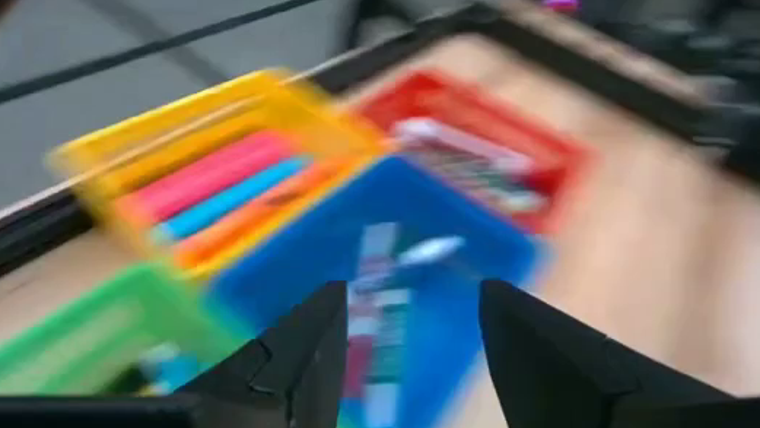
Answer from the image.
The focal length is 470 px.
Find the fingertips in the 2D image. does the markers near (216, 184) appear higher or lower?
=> Higher.
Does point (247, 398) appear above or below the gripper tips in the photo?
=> Below.
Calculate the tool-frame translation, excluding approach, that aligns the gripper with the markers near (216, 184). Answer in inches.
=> Left 4.3 inches; down 1.0 inches.
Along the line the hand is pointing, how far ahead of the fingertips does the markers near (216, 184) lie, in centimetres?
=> 18.8 centimetres.
